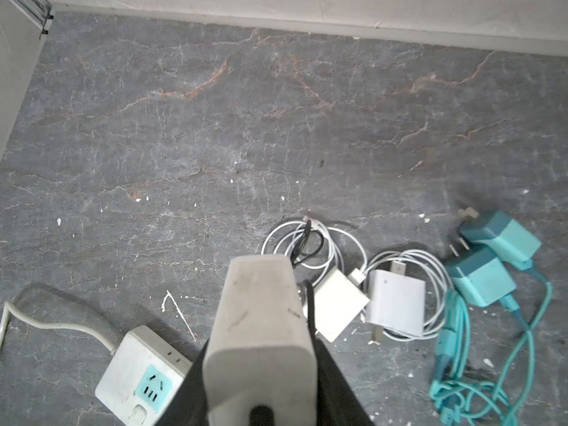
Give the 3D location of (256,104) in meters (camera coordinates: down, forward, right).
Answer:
(-0.140, 0.329, -0.040)

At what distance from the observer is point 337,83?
323 mm

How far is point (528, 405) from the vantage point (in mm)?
255

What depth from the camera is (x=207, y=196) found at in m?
0.32

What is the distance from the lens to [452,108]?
0.30 meters

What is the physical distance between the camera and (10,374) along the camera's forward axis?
0.30m

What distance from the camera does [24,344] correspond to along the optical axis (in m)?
0.31

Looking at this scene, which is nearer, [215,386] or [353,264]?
[215,386]

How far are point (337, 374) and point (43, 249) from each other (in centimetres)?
44.7

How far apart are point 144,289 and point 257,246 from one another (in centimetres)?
16.0

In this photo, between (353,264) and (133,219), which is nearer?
(353,264)

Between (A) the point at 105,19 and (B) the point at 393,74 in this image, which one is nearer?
(B) the point at 393,74

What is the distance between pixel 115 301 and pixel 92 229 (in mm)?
104

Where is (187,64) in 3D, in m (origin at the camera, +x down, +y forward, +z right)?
(-0.210, 0.350, -0.147)

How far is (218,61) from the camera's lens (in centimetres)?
34.5

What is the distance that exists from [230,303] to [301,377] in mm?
31

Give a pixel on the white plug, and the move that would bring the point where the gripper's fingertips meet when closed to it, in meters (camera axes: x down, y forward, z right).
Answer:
(341,304), offset (0.040, 0.161, 0.067)

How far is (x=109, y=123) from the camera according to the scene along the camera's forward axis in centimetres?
34.8
